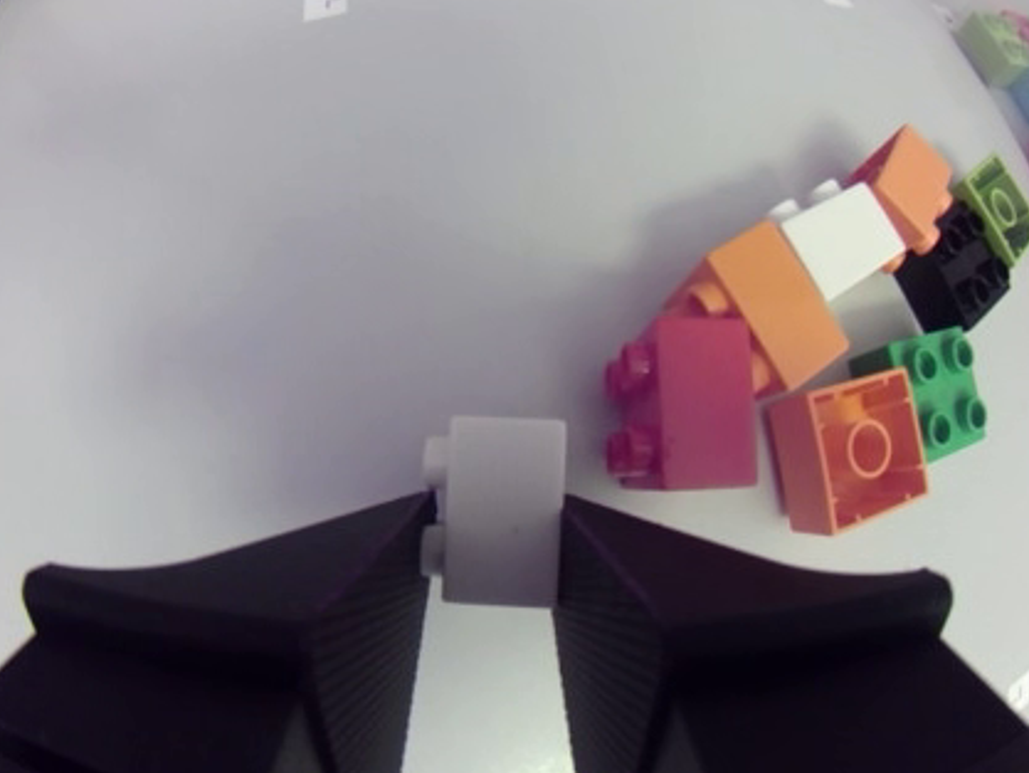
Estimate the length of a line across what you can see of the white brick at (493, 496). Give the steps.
Real size ≈ 3.1 cm
Edge pixels: (490, 605), (496, 417)
Size in pixels = √((496 - 490)² + (605 - 417)²) = 188 px
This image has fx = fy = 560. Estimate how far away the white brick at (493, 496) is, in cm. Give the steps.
Depth = focal length · real size / size in pixels = 560 · 3.1 / 188 = 9.2 cm
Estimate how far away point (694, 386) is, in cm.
9.6
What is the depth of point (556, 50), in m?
0.151
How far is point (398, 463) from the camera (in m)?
0.124
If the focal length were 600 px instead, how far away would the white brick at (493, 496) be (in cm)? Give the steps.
Depth = focal length · real size / size in pixels = 600 · 3.1 / 188 = 9.9 cm
